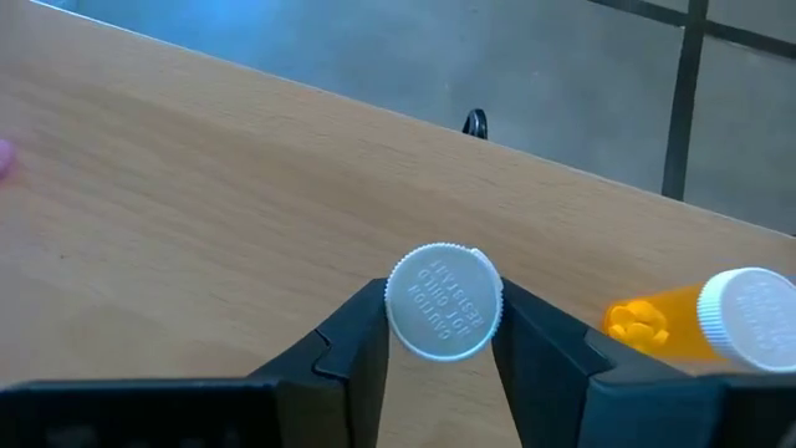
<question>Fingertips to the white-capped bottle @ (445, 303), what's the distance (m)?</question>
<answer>about 0.017 meters</answer>
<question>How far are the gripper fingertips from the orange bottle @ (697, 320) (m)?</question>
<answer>about 0.071 meters</answer>
